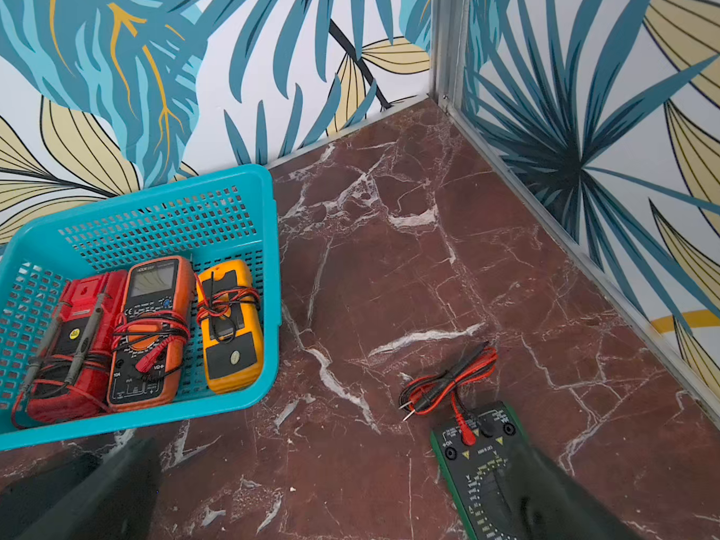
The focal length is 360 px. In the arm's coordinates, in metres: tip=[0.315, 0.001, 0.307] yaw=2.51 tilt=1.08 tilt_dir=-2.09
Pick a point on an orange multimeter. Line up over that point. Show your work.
Orange multimeter: pixel (152, 330)
Where the gripper would land: (393, 502)
Gap right in the picture ~ -0.258 m
Gap up in the picture ~ 0.152 m
Picture right, in the arm's axes = (cos(yaw), sin(yaw)) = (cos(2.51), sin(2.51)) = (-0.807, 0.590)
Picture up, in the arm's axes = (-sin(yaw), cos(yaw)) = (-0.590, -0.807)
Move = gap right * picture right + gap up * picture up = -0.258 * (-0.807, 0.590) + 0.152 * (-0.590, -0.807) = (0.119, -0.275) m
Target = tip + move = (0.315, 0.001) + (0.119, -0.275) = (0.434, -0.274) m
Distance to move = sqrt(0.119**2 + (-0.275)**2) = 0.300 m
Already lined up (within 0.02 m)? 0.300 >= 0.02, so no
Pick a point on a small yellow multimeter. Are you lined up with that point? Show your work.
Small yellow multimeter: pixel (226, 295)
Where the gripper would land: (393, 502)
Gap right in the picture ~ -0.175 m
Gap up in the picture ~ 0.190 m
Picture right, in the arm's axes = (cos(yaw), sin(yaw)) = (cos(2.51), sin(2.51)) = (-0.807, 0.590)
Picture up, in the arm's axes = (-sin(yaw), cos(yaw)) = (-0.590, -0.807)
Move = gap right * picture right + gap up * picture up = -0.175 * (-0.807, 0.590) + 0.190 * (-0.590, -0.807) = (0.029, -0.257) m
Target = tip + move = (0.315, 0.001) + (0.029, -0.257) = (0.344, -0.256) m
Distance to move = sqrt(0.029**2 + (-0.257)**2) = 0.259 m
Lined up (within 0.02 m)? 0.259 >= 0.02, so no
